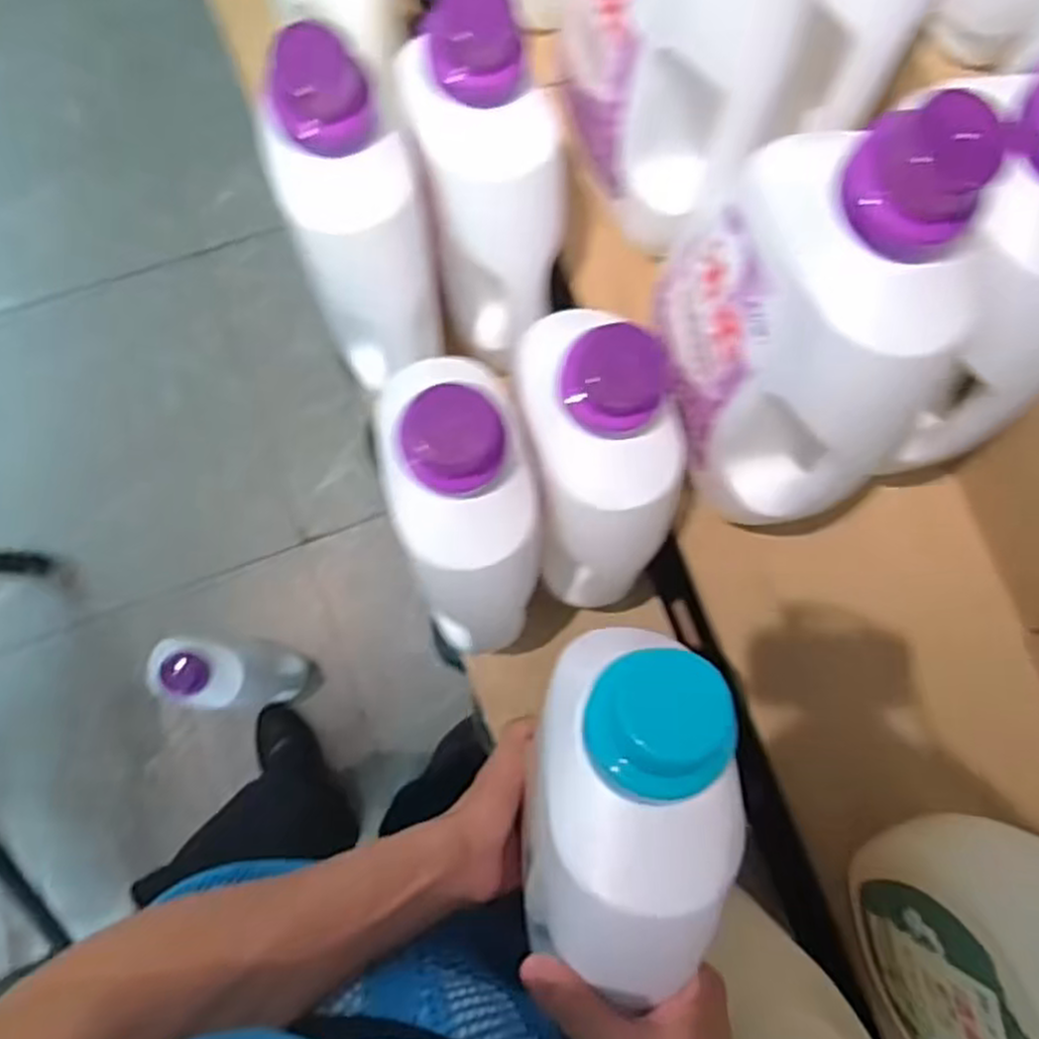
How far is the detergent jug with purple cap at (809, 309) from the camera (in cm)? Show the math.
Edge pixels: (992, 106), (697, 478)
Actual size ≈ 28.9 cm
Size in pixels = sqrt((992 - 697)^2 + (478 - 106)^2) = 475 px
Focal length ≈ 770 px
Depth = focal length * actual size / size in pixels = 770 * 28.9 / 475 = 46.8 cm
